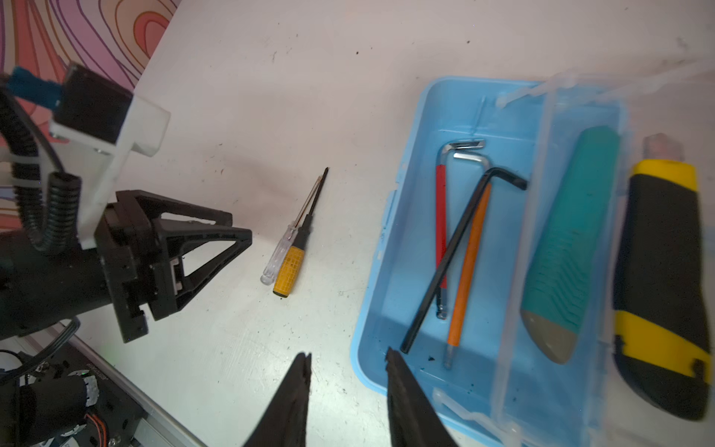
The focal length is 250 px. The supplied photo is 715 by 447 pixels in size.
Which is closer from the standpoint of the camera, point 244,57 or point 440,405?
point 440,405

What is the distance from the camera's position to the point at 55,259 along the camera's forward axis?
143mm

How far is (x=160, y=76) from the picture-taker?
499 millimetres

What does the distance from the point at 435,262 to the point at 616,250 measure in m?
0.13

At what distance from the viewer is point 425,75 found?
33.0 cm

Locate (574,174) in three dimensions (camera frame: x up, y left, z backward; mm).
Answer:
(32, -163, -176)

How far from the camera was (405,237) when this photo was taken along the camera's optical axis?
28.0 centimetres

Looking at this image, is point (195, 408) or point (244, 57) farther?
point (244, 57)

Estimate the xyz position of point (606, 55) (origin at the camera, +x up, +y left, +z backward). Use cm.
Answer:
(17.2, -29.0, -27.4)

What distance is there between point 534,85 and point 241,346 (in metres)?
0.39

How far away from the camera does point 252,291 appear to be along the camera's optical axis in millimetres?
318

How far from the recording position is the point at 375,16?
38.1 centimetres

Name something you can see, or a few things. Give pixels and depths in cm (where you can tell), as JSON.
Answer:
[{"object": "red hex key", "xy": [440, 216], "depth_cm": 26.7}, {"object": "teal utility knife", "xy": [568, 239], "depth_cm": 16.3}, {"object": "black-and-yellow utility knife", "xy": [661, 278]}]

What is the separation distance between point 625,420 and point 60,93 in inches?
16.89

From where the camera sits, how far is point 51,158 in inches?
5.29

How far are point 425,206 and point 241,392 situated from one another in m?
0.29

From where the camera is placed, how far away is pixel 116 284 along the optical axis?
0.14m

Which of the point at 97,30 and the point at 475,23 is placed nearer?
the point at 475,23
